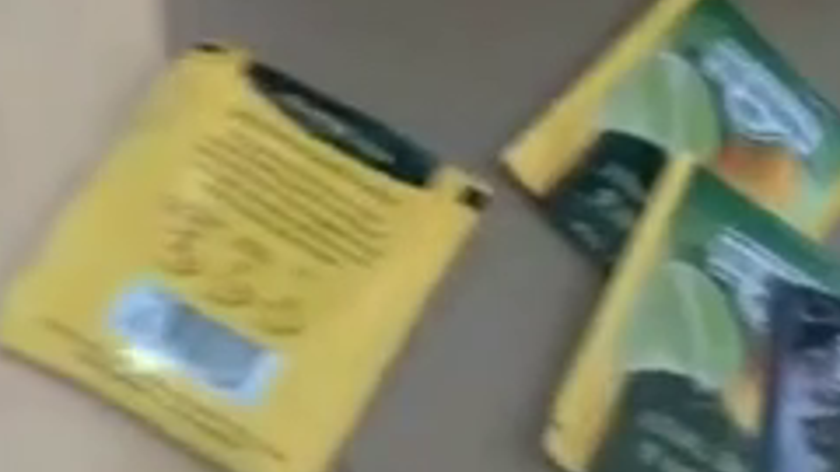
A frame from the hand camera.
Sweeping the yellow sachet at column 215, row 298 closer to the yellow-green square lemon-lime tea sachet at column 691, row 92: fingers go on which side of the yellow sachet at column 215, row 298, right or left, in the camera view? Left.
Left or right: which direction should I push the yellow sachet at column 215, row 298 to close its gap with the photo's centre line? Right.
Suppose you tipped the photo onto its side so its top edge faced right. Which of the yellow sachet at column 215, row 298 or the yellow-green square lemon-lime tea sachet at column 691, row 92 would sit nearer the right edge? The yellow-green square lemon-lime tea sachet.
